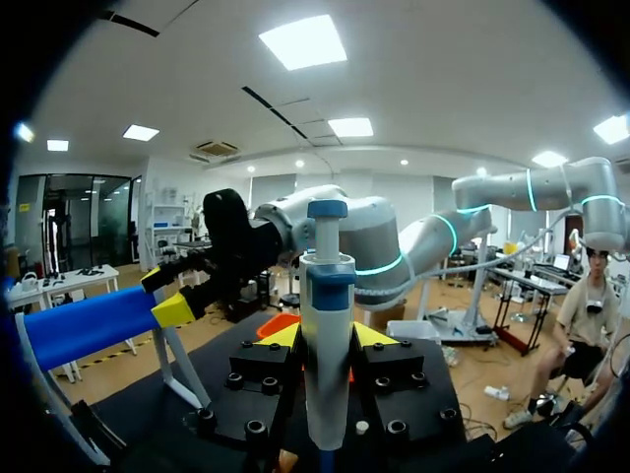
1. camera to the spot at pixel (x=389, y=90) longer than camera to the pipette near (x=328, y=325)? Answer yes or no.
Yes.
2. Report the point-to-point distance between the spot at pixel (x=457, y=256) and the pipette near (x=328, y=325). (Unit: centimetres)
Approx. 468 cm.
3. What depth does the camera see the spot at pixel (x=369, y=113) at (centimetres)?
Approx. 234 cm.
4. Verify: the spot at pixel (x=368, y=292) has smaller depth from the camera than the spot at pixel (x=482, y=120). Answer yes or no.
Yes.
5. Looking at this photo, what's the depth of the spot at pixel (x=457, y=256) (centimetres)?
Approx. 382 cm.
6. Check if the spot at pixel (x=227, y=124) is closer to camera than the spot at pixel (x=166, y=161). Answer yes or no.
Yes.
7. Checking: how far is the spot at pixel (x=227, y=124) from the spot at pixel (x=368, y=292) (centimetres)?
Approx. 337 cm.
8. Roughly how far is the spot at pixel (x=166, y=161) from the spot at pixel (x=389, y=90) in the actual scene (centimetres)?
Approx. 468 cm.
